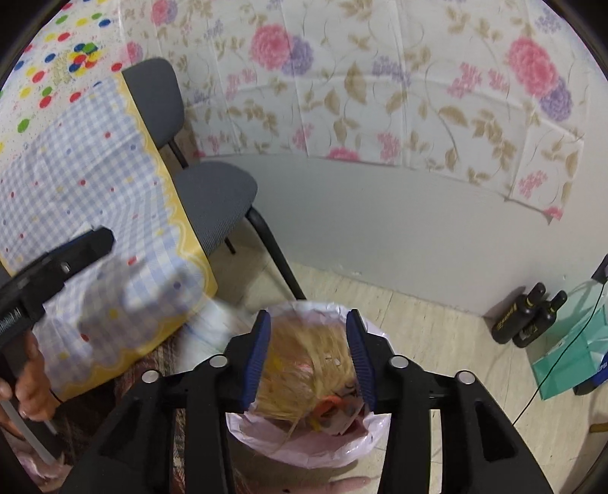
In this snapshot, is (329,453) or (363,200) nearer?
(329,453)

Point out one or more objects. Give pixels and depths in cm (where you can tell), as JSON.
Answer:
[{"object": "pale pink bag", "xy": [304, 452], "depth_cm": 23.9}, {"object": "green bag", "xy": [574, 353]}]

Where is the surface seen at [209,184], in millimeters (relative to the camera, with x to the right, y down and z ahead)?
(-160, -123, 348)

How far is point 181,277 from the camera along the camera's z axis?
0.853ft

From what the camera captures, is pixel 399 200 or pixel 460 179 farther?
pixel 399 200

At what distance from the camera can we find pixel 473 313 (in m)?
0.584

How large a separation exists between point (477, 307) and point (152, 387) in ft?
2.501

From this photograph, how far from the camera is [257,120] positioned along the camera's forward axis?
490mm

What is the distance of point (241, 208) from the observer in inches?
12.03

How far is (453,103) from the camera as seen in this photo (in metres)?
0.273

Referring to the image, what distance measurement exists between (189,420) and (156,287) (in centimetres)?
24.7

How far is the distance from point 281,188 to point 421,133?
0.395m

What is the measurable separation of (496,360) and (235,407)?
754 mm

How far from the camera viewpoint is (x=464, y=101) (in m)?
0.258

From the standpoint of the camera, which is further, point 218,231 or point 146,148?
point 146,148

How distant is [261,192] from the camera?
671 mm

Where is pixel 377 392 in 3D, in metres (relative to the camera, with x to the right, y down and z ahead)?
(0.023, 0.044, 0.065)

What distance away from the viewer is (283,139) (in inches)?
19.76
